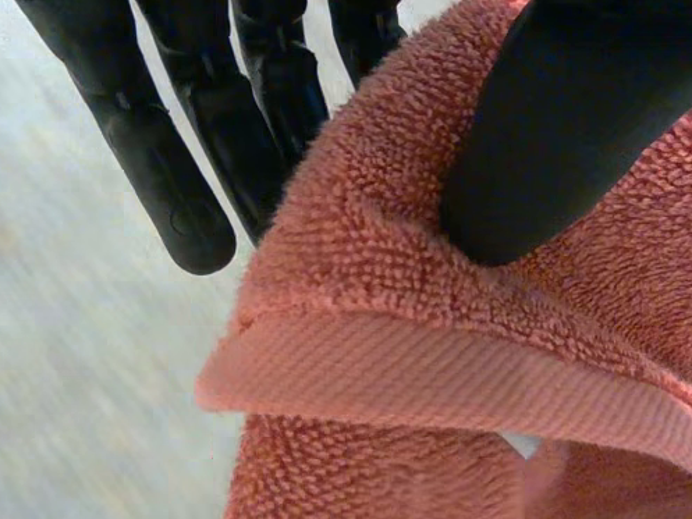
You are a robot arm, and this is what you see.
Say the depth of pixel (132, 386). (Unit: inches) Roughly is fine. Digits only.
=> 20
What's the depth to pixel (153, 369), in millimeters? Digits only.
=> 528
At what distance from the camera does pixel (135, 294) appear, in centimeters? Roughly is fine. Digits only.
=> 53
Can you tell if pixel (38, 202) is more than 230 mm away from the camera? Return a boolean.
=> True
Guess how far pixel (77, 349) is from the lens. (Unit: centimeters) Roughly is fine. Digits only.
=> 51
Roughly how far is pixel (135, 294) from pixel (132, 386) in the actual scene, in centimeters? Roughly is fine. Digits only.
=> 9
